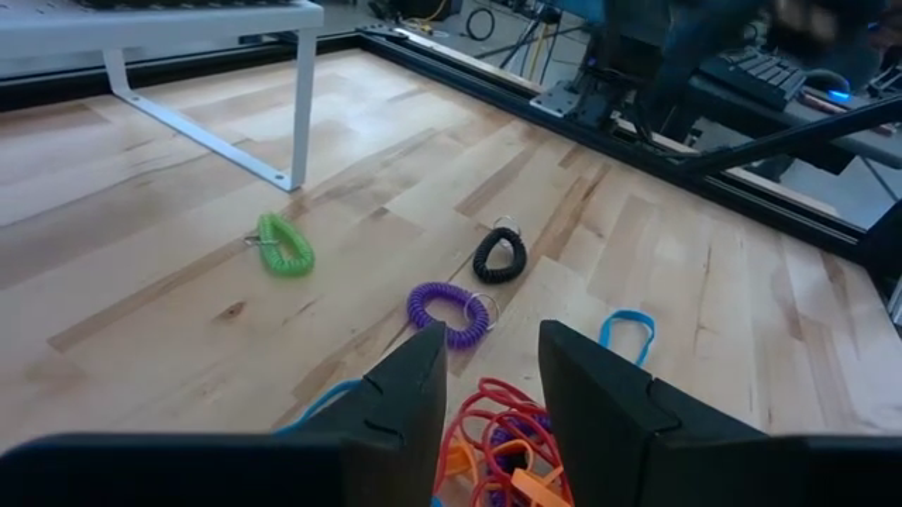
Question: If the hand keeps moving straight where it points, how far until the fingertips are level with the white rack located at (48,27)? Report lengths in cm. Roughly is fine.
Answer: 10

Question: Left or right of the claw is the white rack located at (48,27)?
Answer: left

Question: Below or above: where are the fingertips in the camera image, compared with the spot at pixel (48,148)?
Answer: below

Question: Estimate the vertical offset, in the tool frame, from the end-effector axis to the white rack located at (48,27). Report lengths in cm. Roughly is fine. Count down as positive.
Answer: -8

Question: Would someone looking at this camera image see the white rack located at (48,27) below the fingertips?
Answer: no

